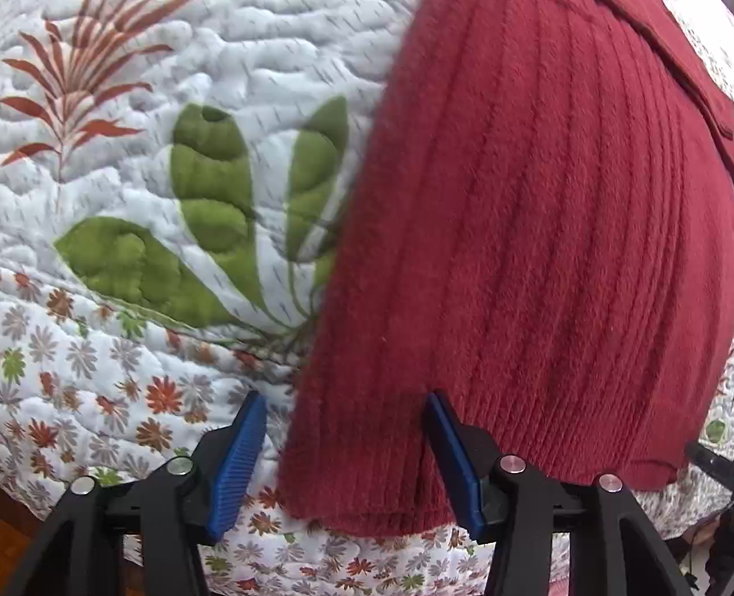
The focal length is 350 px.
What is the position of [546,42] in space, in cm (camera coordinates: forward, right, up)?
(12.3, 9.2, 12.7)

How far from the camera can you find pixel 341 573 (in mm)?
125

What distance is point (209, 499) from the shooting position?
0.205 ft

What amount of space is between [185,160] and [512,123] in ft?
0.39

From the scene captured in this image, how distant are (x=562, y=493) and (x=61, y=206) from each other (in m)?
0.18

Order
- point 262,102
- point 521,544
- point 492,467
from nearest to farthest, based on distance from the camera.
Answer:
point 521,544
point 492,467
point 262,102

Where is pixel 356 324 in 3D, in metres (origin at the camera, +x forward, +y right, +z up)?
(0.109, -0.003, -0.008)

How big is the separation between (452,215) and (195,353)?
0.316ft

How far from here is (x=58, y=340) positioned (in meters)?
0.09

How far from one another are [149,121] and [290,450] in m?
0.13

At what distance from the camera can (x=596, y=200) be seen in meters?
0.13

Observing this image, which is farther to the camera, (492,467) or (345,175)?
(345,175)

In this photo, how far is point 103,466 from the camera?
0.09 m

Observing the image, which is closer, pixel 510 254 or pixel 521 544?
pixel 521 544

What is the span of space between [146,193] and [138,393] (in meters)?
0.07

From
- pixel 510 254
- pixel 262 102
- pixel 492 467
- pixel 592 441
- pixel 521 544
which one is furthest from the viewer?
pixel 592 441

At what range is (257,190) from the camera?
0.329 ft

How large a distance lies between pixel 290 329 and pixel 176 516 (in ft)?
0.22

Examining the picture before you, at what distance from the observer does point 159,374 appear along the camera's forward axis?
9.9cm

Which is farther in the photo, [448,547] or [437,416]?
[448,547]

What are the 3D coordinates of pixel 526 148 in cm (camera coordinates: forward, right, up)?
(11.7, 6.2, 5.7)

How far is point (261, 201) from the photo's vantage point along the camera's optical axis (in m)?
0.10

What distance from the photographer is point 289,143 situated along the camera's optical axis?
0.10 m
